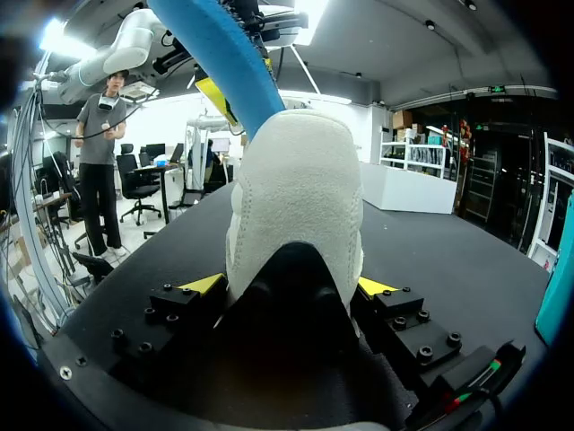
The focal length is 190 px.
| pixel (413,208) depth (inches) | 16.1 |
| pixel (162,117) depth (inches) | 153.4 |
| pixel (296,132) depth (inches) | 3.2 |
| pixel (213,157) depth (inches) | 144.2 |
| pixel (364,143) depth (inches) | 177.6 |
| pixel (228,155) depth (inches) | 171.4 |
